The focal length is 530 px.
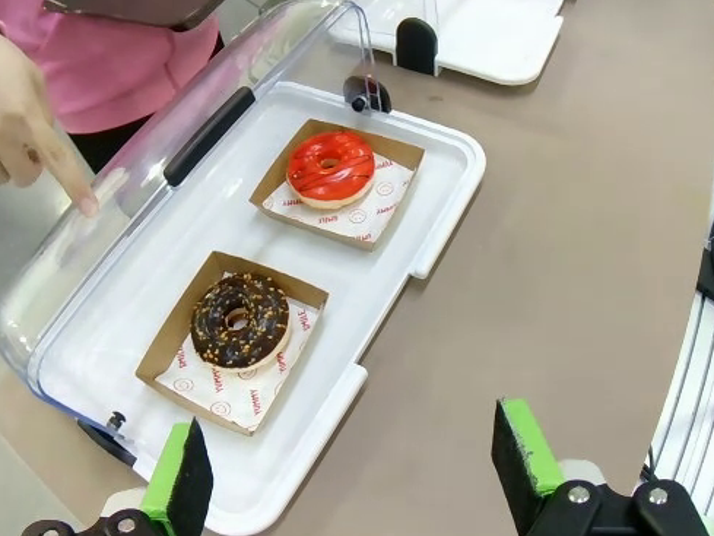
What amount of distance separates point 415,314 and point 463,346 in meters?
0.05

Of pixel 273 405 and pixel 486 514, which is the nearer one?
pixel 486 514

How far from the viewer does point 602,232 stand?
0.51m

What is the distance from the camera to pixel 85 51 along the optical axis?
58.1 cm

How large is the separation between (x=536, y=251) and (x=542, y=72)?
0.928 ft

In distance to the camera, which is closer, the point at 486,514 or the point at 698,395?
the point at 486,514

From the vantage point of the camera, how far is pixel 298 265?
51.1 centimetres

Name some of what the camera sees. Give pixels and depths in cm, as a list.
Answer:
- red-glazed donut (332, 165): 53.7 cm

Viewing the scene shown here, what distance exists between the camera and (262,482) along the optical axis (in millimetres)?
407

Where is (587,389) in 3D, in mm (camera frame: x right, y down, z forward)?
(204, 107, 428)

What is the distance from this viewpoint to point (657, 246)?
491 millimetres

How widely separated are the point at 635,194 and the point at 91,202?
53.2cm

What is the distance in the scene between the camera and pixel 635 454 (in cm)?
39.4

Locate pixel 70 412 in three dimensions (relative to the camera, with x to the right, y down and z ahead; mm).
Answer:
(-205, 105, 331)

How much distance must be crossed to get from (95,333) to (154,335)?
71 mm

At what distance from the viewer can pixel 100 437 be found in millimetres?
379

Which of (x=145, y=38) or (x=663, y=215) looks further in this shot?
(x=145, y=38)

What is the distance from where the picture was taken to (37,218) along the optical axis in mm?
1841
